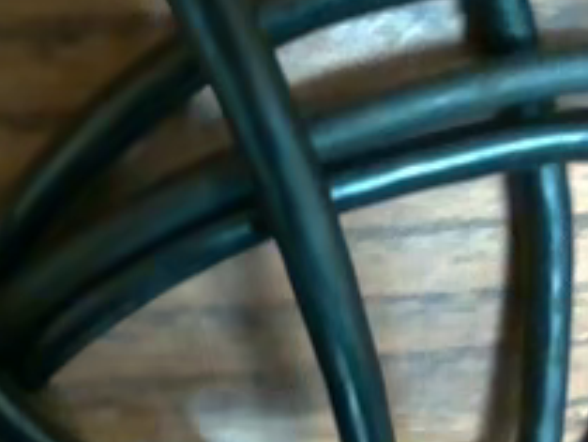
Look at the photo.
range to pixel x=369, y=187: 8 centimetres.
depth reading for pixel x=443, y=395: 9 centimetres.
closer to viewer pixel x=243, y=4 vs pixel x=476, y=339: Pixel x=243, y=4.
